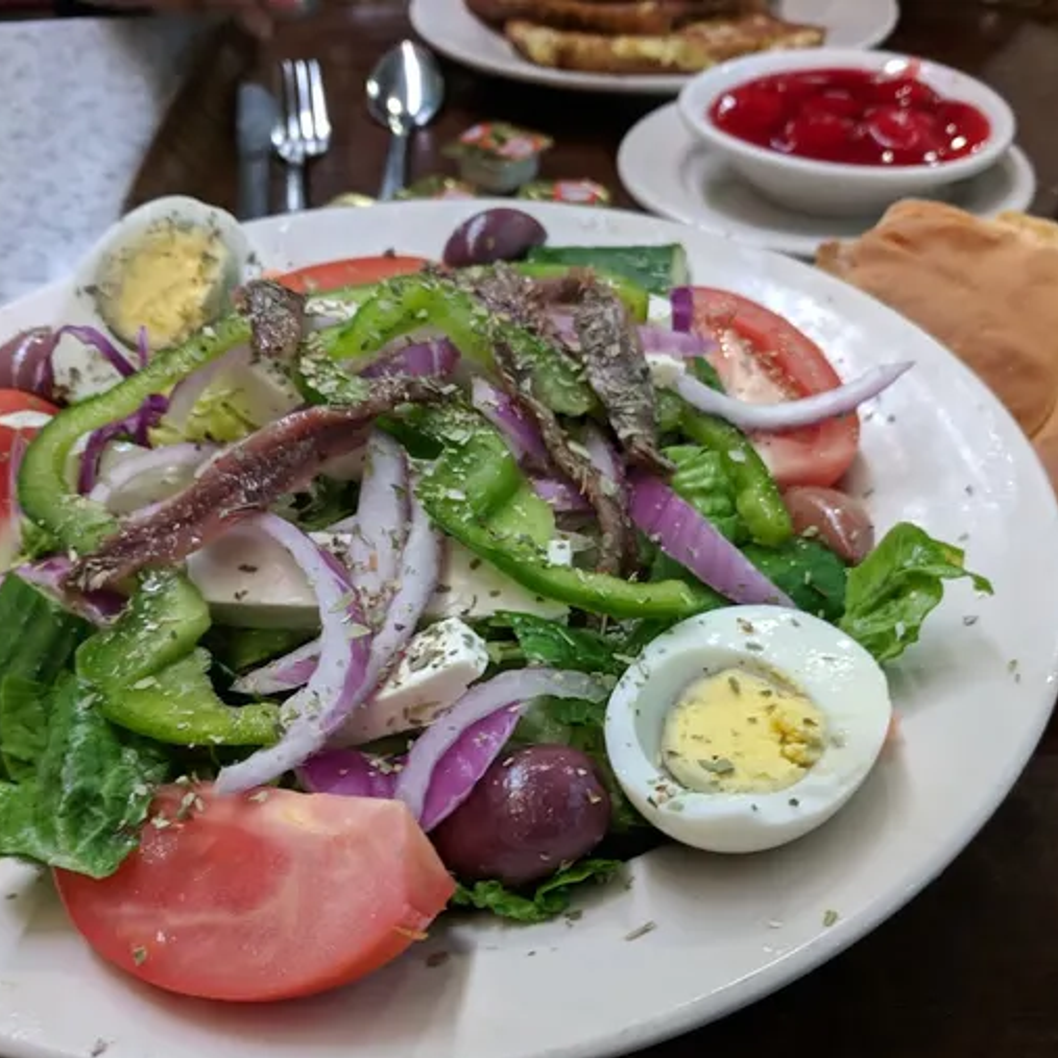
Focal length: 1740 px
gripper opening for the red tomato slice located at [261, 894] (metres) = 0.040
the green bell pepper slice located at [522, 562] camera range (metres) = 0.389
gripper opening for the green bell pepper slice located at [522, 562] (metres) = 0.022
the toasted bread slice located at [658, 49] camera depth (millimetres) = 715
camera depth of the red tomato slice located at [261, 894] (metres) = 0.342
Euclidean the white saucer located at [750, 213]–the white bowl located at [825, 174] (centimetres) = 4.2
